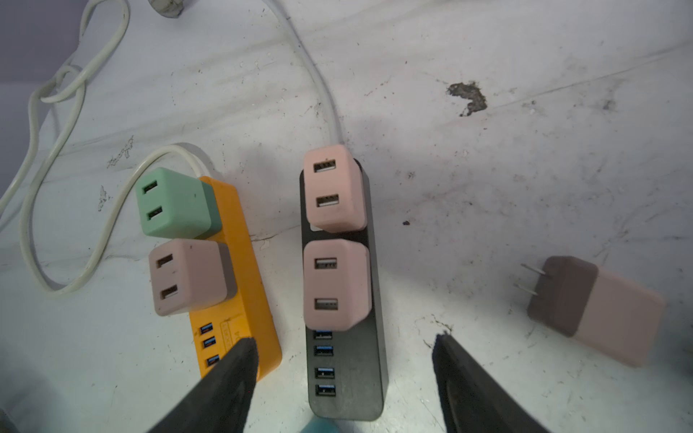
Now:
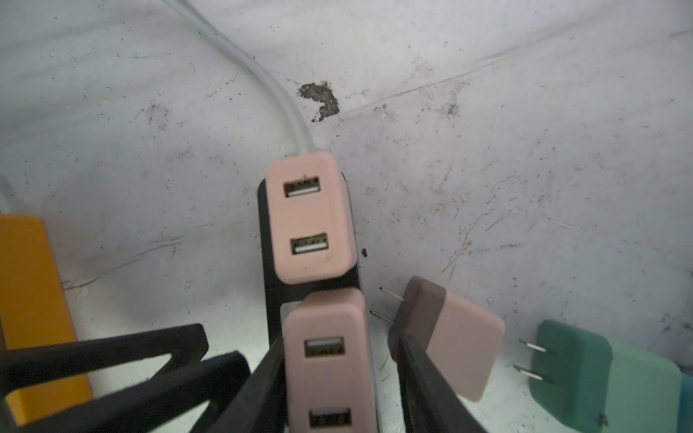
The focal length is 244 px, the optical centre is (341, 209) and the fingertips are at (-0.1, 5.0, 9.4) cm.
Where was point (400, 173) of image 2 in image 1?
[549, 163]
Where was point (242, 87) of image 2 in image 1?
[395, 87]
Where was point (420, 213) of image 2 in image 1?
[571, 200]
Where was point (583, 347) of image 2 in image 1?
out of view
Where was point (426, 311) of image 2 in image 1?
[576, 284]
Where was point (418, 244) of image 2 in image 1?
[568, 228]
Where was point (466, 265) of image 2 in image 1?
[622, 252]
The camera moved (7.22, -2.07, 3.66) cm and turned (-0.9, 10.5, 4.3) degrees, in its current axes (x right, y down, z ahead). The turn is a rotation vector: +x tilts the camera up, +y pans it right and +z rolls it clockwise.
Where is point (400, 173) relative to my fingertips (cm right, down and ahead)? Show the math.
Match in image 1: (549, 163)
Lens distortion: small
Corrected for the turn = (549, 163) rotated by (0.9, -10.5, -4.3) degrees = (479, 153)
Parallax in x = 479 − 400 = 79 px
Pixels from centre = 479 − 341 = 138 px
Depth = (focal length × move right − pixels from centre × move ahead) / parallax = (244 × 7.22 − 138 × 3.66) / 79 = (1761.68 − 505.08) / 79 = 1256.6 / 79 = 15.9 cm
Right of the camera ≈ 3.8 cm
Down from the camera ≈ -2.2 cm
Offset = (right, down, depth) − fingertips = (3.8, -2.2, 15.9) − (-0.1, 5.0, 9.4) = (3.9, -7.2, 6.5) cm
Between the fingers? no
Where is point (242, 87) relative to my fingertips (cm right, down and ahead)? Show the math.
Match in image 1: (395, 87)
Lens distortion: small
Corrected for the turn = (395, 87) rotated by (0.9, -10.5, -4.3) degrees = (340, 83)
Parallax in x = 340 − 242 = 98 px
Pixels from centre = 340 − 341 = -1 px
Depth = (focal length × move right − pixels from centre × move ahead) / parallax = (244 × 7.22 − (-1) × 3.66) / 98 = (1761.68 − (-3.66)) / 98 = 1765.34 / 98 = 18.0 cm
Right of the camera ≈ -7.3 cm
Down from the camera ≈ -8.4 cm
Offset = (right, down, depth) − fingertips = (-7.3, -8.4, 18.0) − (-0.1, 5.0, 9.4) = (-7.2, -13.4, 8.6) cm
Between the fingers? no
